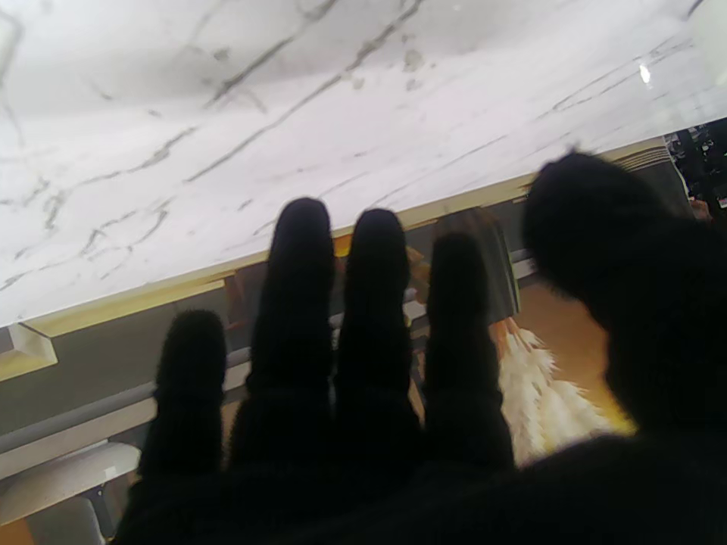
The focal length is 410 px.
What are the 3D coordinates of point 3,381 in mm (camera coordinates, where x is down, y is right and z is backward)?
(125, -412, -479)

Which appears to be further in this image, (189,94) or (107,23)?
(189,94)

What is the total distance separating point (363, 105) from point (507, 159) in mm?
180

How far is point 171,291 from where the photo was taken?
536 millimetres

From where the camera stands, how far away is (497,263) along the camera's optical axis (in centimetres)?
65.2

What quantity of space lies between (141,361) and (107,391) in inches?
1.98

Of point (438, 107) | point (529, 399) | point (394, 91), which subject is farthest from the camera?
point (529, 399)

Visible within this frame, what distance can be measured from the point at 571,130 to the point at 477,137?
9.3 centimetres

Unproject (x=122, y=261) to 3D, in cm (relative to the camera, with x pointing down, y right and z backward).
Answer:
(-0.7, -15.2, -26.5)

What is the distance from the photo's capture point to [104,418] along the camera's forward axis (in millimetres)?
506

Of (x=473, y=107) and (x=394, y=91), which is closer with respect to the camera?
(x=394, y=91)

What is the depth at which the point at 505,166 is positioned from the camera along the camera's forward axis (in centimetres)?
32.9

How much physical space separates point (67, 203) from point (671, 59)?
0.308 meters

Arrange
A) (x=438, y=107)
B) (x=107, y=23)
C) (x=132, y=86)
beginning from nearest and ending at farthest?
(x=107, y=23)
(x=132, y=86)
(x=438, y=107)

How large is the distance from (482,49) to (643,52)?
10.8 centimetres

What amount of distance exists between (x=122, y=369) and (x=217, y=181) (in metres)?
0.433

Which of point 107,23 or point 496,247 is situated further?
point 496,247

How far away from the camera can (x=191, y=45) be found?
0.364 feet

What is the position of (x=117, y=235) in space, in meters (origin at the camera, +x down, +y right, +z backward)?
(-0.020, -0.130, -0.221)

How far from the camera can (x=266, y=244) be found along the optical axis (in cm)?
33.5

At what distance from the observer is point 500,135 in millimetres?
255

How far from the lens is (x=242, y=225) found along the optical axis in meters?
0.269

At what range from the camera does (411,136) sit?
0.709ft
